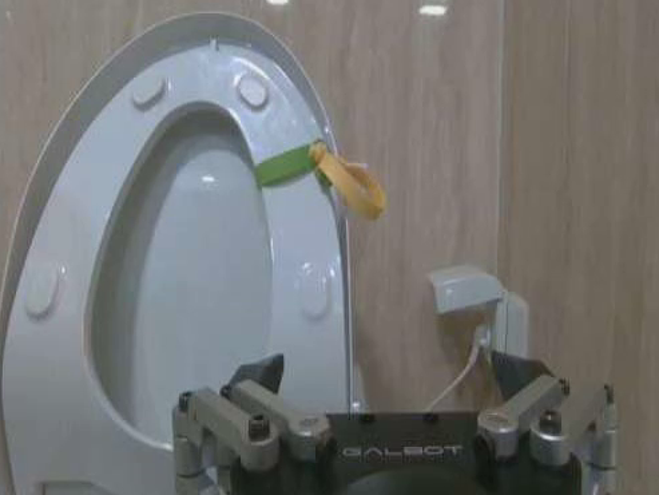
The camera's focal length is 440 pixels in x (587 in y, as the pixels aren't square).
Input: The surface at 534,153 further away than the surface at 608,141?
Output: Yes
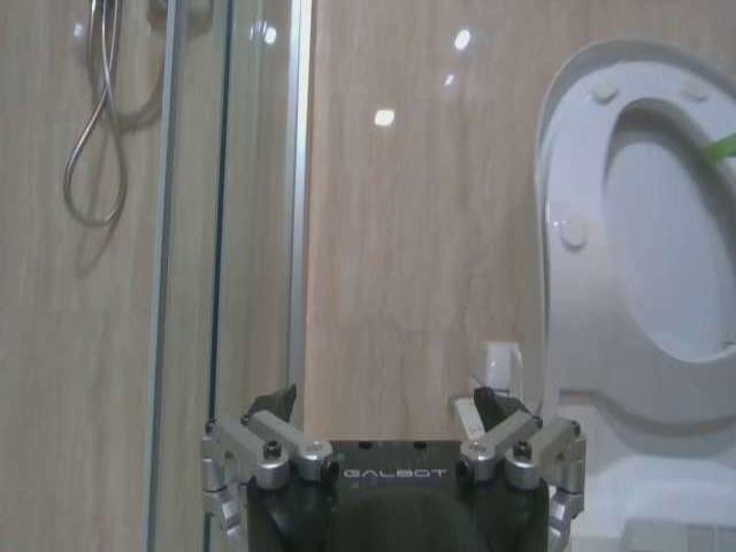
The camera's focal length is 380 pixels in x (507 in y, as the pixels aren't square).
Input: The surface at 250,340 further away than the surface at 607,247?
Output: Yes
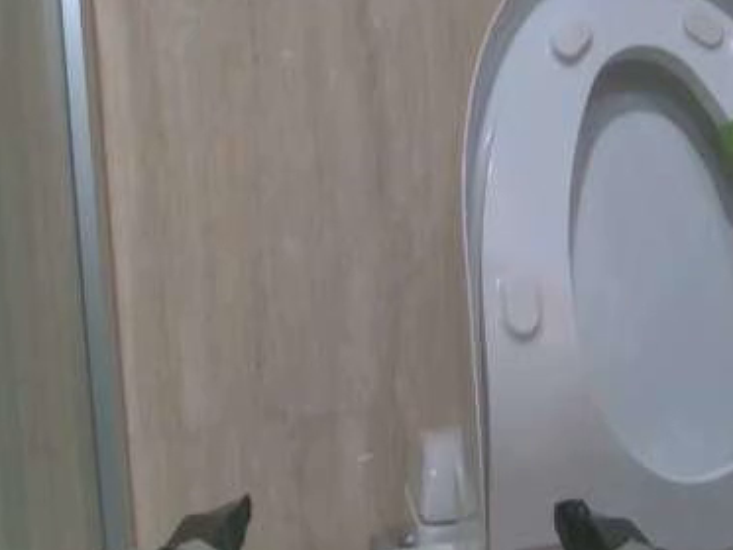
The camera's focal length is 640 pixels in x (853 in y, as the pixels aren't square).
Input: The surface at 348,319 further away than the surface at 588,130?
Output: Yes
